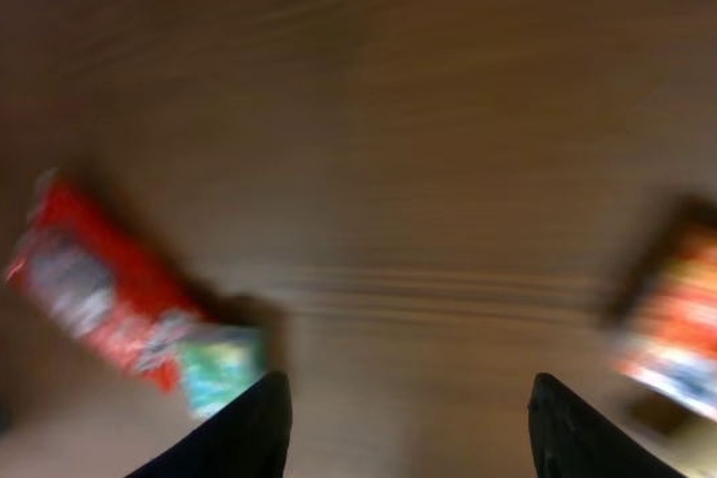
- From the jaws, how far left or right is the red crinkly plastic snack packet (m)? Leave out the unit. Use signs: + is right.
= -0.226
- Determine the axial distance between the fingertips and the red crinkly plastic snack packet. Answer in m. Leave out the unit.
= 0.200
